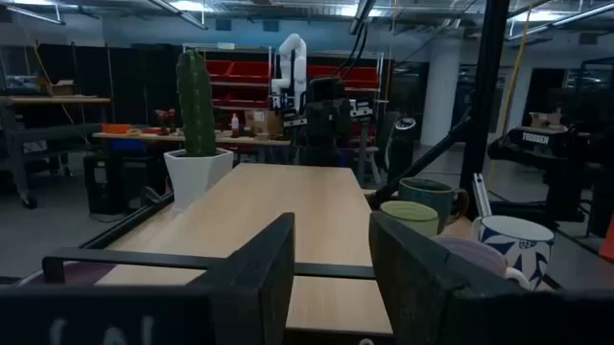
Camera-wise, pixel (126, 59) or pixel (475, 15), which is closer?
Pixel (126, 59)
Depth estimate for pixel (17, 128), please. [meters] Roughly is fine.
About 3.0 m
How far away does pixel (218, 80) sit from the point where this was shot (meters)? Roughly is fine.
About 3.7 m
